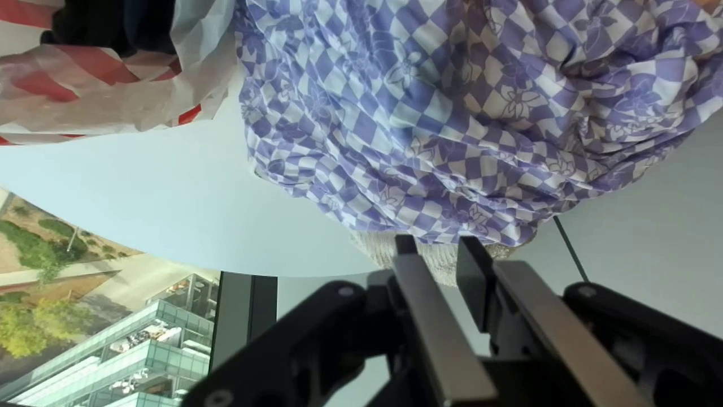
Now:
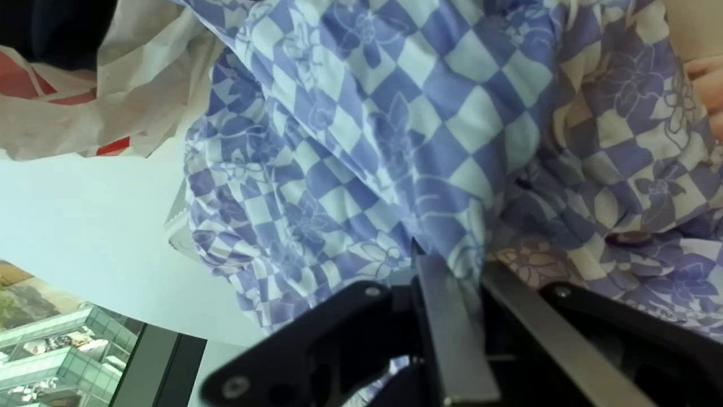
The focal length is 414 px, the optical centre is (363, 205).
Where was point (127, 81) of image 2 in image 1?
[199, 52]
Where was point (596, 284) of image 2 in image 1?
[577, 105]
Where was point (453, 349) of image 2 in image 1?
on the gripper
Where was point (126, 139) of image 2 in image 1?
[200, 104]
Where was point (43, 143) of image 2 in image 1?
[156, 112]
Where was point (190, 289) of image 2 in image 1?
[259, 236]
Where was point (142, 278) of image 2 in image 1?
[218, 235]
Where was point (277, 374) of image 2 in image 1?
on the gripper
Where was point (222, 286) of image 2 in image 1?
[285, 227]
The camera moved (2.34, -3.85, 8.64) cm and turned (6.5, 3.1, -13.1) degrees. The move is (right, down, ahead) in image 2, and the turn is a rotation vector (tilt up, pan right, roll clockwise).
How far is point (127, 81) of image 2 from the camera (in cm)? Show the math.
Same point in image 1: (199, 52)
Lens distortion: small
Corrected for the turn = (199, 52) rotated by (-6.5, -3.1, 13.1) degrees = (213, 66)
Parallax in x = 213 - 127 = 86 px
Pixels from centre = 213 - 363 = -150 px
Depth = (focal length * move right - pixels from centre * move ahead) / parallax = (414 * 2.34 - (-150) * 8.64) / 86 = (968.76 - (-1296)) / 86 = 2264.76 / 86 = 26.3 cm
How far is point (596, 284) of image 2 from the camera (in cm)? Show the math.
Same point in image 1: (577, 105)
Lens distortion: small
Corrected for the turn = (577, 105) rotated by (-6.5, -3.1, 13.1) degrees = (558, 201)
Parallax in y = 201 - 284 = -83 px
Pixels from centre = 201 - 205 = -4 px
Depth = (focal length * move down - pixels from centre * move ahead) / parallax = (414 * (-3.85) - (-4) * 8.64) / (-83) = (-1593.9 - (-34.56)) / (-83) = -1559.34 / (-83) = 18.8 cm
